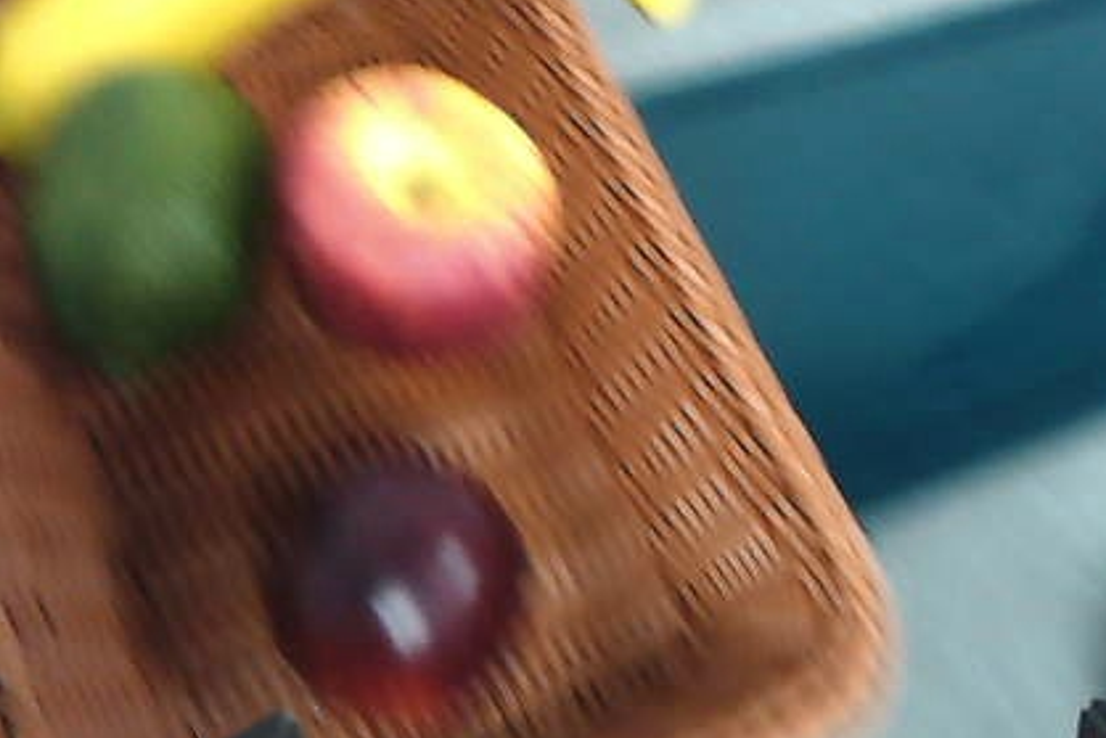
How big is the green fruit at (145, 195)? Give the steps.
Actual span: about 7.3 cm
Endpoints: (145, 72), (145, 366)
Apparent span = 366 - 72 = 294 px
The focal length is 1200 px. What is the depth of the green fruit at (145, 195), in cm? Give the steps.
Depth = focal length * actual span / apparent span = 1200 * 7.3 / 294 = 29.8 cm
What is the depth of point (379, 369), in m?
0.35
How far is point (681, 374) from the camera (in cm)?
32.6
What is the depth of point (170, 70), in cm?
30.5
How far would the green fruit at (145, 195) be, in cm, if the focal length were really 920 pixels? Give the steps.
Depth = focal length * actual span / apparent span = 920 * 7.3 / 294 = 22.8 cm
